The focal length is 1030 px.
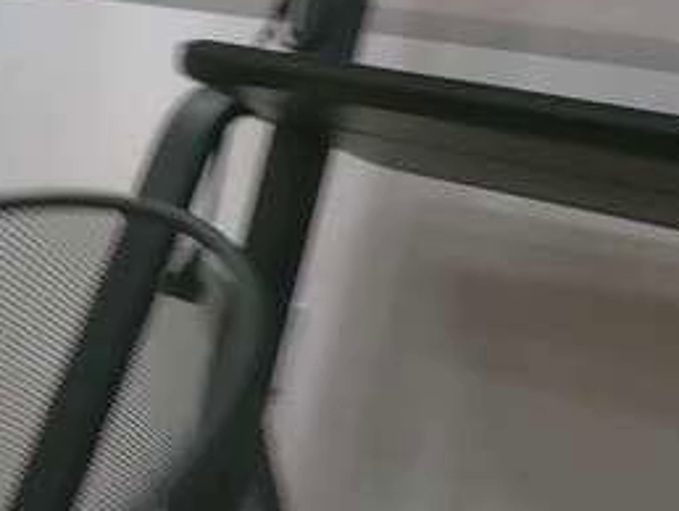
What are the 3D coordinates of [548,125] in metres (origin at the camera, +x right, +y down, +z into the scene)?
(0.107, -0.066, 0.520)

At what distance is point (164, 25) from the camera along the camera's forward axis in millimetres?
1089

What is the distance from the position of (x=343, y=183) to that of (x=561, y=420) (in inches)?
11.73

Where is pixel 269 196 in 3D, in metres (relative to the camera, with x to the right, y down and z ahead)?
(-0.052, -0.045, 0.816)

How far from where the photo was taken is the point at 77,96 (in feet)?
3.74

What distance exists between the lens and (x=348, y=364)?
3.008ft

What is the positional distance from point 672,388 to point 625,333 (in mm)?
57

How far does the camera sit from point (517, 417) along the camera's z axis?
2.701 ft

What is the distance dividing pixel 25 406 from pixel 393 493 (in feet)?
1.46

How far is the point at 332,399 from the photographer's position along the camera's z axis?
92.1 cm

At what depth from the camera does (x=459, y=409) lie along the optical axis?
2.797ft

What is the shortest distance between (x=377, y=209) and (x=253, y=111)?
207 mm

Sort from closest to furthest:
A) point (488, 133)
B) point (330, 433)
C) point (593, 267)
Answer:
point (488, 133), point (593, 267), point (330, 433)

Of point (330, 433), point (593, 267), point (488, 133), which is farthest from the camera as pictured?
point (330, 433)

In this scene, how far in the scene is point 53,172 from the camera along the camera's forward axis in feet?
3.76

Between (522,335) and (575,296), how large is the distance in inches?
2.18

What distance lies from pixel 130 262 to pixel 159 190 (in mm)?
51

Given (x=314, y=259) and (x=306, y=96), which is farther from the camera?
(x=314, y=259)

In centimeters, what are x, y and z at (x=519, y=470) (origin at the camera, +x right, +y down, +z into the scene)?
(14.5, 17.4, 81.6)

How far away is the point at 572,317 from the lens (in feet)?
2.65

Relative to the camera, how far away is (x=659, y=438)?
0.76 metres
